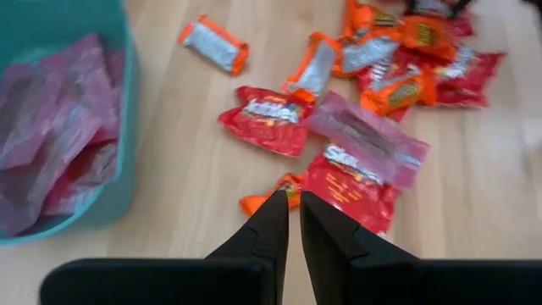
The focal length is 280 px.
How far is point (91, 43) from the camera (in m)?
0.25
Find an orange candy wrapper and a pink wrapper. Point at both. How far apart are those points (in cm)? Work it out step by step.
Orange candy wrapper: pixel (204, 36), depth ≈ 27.1 cm
Pink wrapper: pixel (390, 152), depth ≈ 25.4 cm
Difference across the image ≈ 21.2 cm
Depth difference = 27.1 - 25.4 = 1.7 cm
Distance = √(difference across the image² + depth difference²) = √(21.2² + 1.7²) = 21.3 cm
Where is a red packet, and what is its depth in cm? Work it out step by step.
Position in the image: (264, 121)
Opposite edges: (235, 107), (307, 131)
Size in pixels = √((307 - 235)² + (131 - 107)²) = 76 px
True size ≈ 7.0 cm
Depth = focal length × true size / size in pixels = 280 × 7.0 / 76 = 25.8 cm
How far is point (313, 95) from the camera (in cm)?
26.7
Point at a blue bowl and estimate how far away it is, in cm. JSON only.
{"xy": [42, 24], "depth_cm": 24.3}
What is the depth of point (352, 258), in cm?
6.0
